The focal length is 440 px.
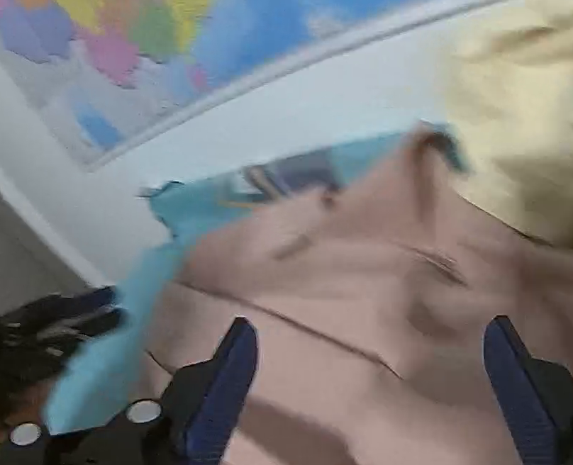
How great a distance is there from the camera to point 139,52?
0.473 meters

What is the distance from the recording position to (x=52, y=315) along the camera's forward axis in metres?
0.342

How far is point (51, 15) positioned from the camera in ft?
1.646

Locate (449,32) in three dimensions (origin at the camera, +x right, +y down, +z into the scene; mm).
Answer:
(116, -148, 282)

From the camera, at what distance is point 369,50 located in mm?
329

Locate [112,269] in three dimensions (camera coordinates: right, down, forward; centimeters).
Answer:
(-57.6, 12.3, 135.2)

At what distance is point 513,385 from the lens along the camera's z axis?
84mm

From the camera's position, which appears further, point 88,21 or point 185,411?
point 88,21

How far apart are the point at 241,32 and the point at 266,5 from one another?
0.151 ft

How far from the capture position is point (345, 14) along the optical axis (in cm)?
31.2

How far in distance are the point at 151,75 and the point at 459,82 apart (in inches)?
14.88

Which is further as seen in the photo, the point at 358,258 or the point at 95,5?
the point at 95,5

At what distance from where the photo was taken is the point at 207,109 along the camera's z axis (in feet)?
1.621

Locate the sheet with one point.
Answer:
(125, 325)

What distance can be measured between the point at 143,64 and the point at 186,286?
0.889ft

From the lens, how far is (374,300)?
279 millimetres

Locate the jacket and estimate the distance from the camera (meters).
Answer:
(366,396), 0.235 meters

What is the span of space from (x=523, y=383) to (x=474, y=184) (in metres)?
0.216

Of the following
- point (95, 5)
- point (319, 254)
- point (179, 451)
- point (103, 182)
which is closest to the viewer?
point (179, 451)
